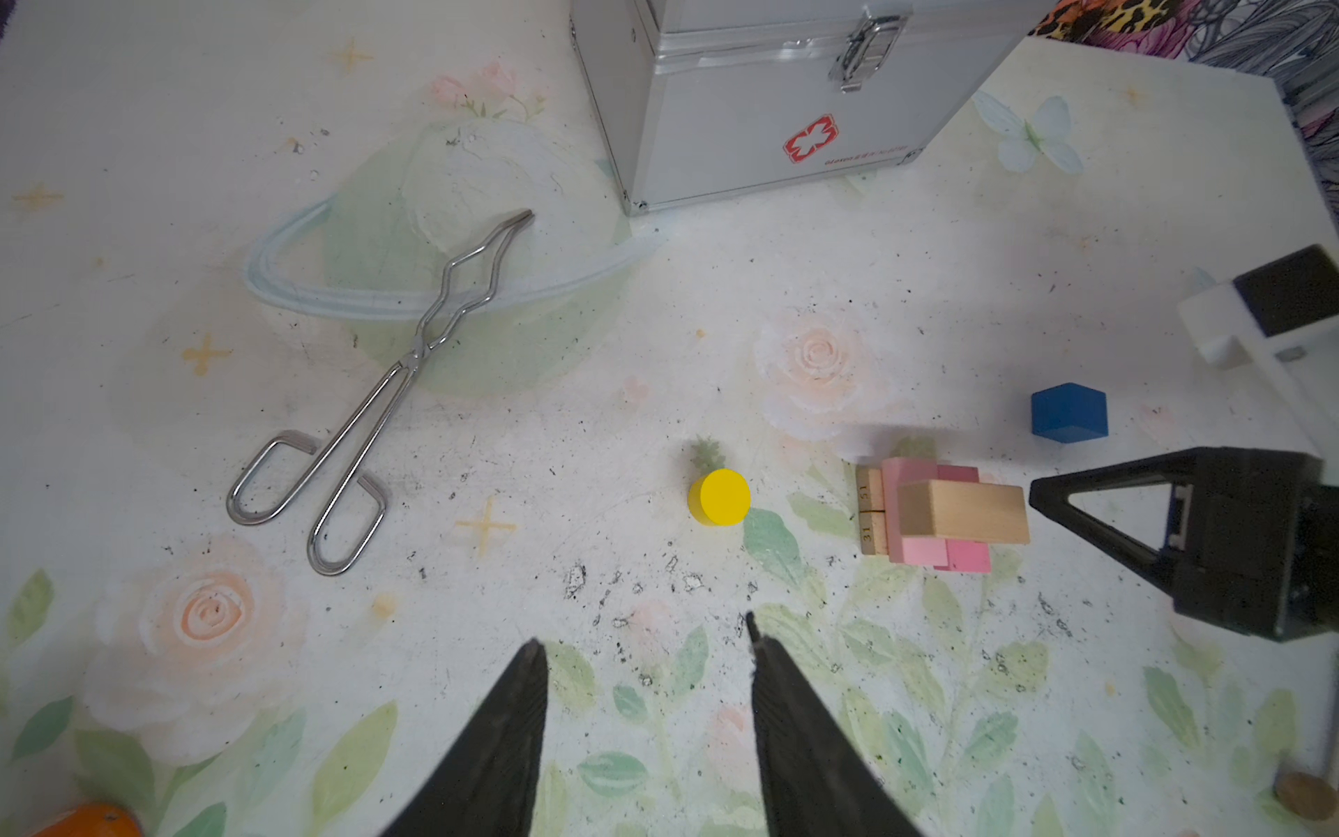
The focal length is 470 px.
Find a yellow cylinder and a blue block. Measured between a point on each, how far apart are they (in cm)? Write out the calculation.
Yellow cylinder: pixel (719, 496), depth ≈ 26.7 cm
Blue block: pixel (1071, 413), depth ≈ 32.1 cm
Offset across the image ≈ 25.3 cm
Depth offset = 32.1 − 26.7 = 5.4 cm
Distance = √(offset across the image² + depth offset²) = √(25.3² + 5.4²) = 25.9 cm
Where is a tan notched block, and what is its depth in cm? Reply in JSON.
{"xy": [959, 511], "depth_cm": 25.6}
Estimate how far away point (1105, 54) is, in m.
0.469
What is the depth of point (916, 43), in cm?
26.6
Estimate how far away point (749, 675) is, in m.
0.275
